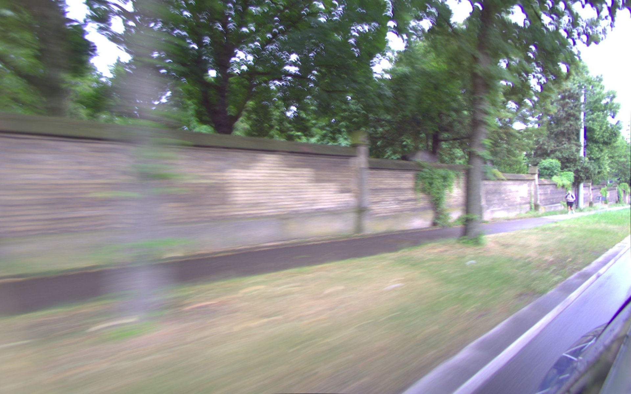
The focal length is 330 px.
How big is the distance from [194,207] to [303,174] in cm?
308

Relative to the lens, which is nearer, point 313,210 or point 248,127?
point 313,210

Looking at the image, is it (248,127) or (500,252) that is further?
(248,127)

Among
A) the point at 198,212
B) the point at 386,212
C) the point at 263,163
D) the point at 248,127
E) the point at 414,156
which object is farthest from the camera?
the point at 248,127

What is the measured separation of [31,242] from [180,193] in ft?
8.12

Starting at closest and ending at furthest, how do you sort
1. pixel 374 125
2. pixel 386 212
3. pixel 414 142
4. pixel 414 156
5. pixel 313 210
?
pixel 313 210 < pixel 386 212 < pixel 414 156 < pixel 374 125 < pixel 414 142

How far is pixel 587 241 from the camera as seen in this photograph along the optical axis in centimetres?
905

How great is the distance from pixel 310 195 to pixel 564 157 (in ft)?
95.4

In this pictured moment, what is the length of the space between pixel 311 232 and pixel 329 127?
9032 millimetres

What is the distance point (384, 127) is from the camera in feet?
55.1

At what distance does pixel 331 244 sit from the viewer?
27.3 feet

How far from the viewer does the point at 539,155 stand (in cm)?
3167

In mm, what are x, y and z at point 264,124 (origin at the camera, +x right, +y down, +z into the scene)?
(-3180, -4507, 22252)

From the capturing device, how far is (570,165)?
28528 millimetres

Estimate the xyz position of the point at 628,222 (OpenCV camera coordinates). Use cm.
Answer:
(1481, 132, 1522)

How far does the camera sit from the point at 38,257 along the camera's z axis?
17.3 feet

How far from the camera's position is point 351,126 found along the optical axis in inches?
738

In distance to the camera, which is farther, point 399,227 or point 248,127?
point 248,127

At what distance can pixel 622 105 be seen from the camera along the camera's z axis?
3268 cm

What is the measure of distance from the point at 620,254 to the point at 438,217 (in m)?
5.84

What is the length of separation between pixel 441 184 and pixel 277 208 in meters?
7.71

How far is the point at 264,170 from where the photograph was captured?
8.11 metres

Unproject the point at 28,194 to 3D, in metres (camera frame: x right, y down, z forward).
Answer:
(-4.53, 0.02, 5.22)
